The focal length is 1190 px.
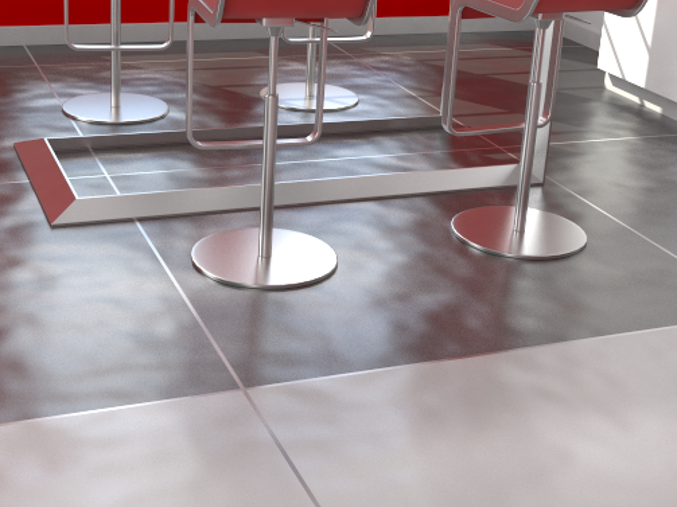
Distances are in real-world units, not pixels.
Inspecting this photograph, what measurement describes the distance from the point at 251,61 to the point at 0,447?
337cm

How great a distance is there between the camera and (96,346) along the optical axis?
288 centimetres

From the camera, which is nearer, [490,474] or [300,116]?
[490,474]

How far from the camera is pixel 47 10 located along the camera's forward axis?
557cm

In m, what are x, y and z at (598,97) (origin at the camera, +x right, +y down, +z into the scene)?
(1.17, -0.70, 5.32)

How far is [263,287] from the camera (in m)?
3.23

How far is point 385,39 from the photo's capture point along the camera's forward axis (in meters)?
6.16

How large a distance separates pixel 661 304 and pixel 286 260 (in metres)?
1.05

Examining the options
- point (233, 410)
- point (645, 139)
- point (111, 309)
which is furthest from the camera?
point (645, 139)

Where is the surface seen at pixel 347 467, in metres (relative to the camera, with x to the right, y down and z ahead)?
(0.02, 0.43, 2.46)

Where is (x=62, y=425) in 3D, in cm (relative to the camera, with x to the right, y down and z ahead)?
(-58, 36, 254)

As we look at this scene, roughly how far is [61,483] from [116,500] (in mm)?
125

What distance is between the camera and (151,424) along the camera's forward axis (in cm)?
257

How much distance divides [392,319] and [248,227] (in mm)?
687

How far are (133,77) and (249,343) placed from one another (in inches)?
99.8

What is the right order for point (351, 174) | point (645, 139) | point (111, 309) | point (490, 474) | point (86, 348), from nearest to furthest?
1. point (490, 474)
2. point (86, 348)
3. point (111, 309)
4. point (351, 174)
5. point (645, 139)

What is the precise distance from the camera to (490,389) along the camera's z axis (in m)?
2.80

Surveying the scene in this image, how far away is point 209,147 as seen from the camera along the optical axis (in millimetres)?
3402

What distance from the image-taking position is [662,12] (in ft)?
16.3

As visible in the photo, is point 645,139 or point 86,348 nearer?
point 86,348

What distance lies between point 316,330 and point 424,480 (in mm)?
686

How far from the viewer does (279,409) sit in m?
2.66

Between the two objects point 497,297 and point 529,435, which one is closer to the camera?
point 529,435
